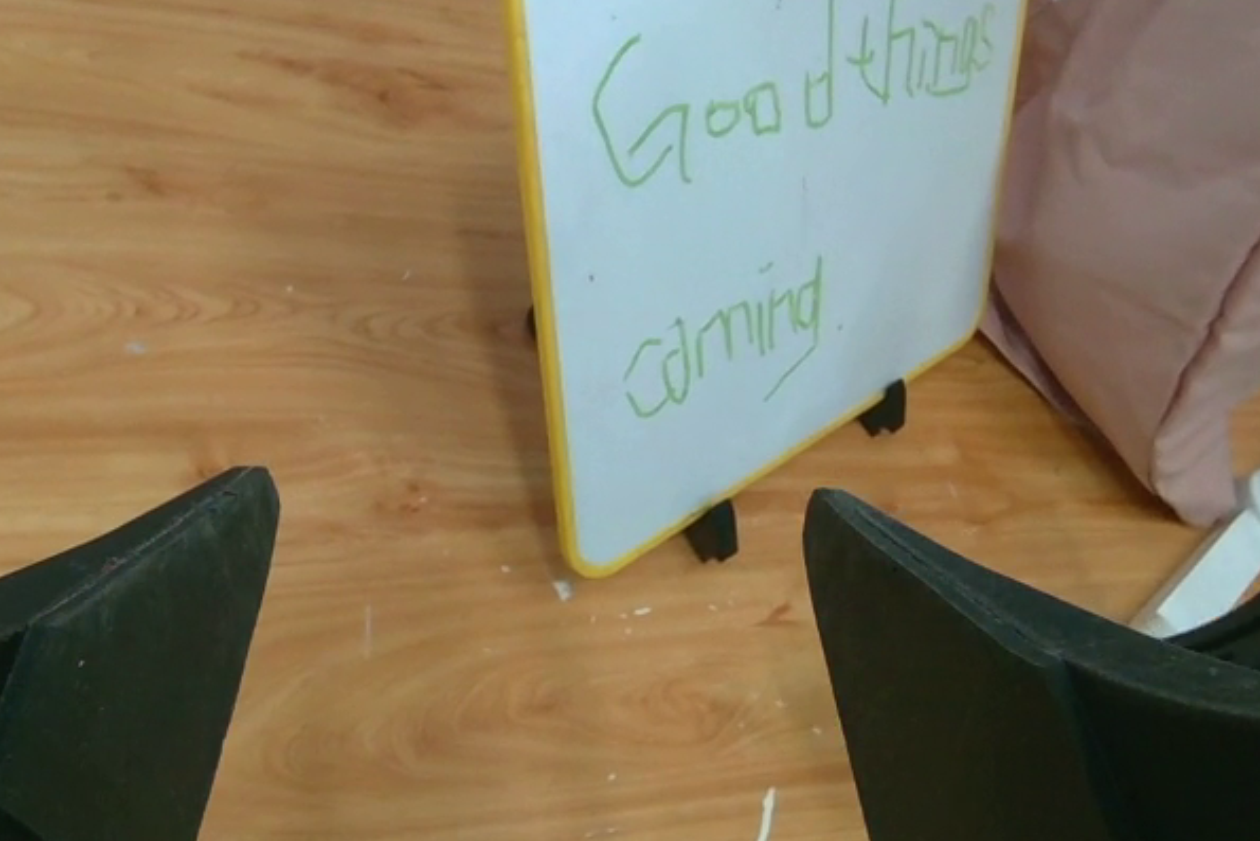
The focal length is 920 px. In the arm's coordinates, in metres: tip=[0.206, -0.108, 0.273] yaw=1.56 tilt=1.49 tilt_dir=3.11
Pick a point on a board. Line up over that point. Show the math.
Board: pixel (765, 20)
Going straight down, the gripper lands at: (340, 807)
Offset right in the image: about 0.107 m
Offset up in the image: about 0.264 m
Image right, in the arm's axes = (cos(yaw), sin(yaw)) = (cos(1.56), sin(1.56)) = (0.011, 1.000)
Image up, in the arm's axes = (-sin(yaw), cos(yaw)) = (-1.000, 0.011)
Move = offset right * image right + offset up * image up = 0.107 * (0.011, 1.000) + 0.264 * (-1.000, 0.011) = (-0.263, 0.110) m
New position = tip + move = (0.206, -0.108) + (-0.263, 0.110) = (-0.057, 0.002) m
Length of the move = sqrt((-0.263)^2 + 0.110^2) = 0.285 m
Already lined up (within 0.02 m)? 0.285 >= 0.02, so no
